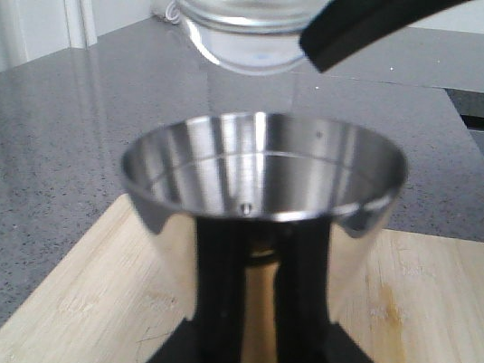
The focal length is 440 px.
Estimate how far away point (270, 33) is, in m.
0.125
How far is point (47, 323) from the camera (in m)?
0.220
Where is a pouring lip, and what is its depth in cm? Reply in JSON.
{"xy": [378, 203], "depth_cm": 6.5}
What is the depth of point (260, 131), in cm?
10.2
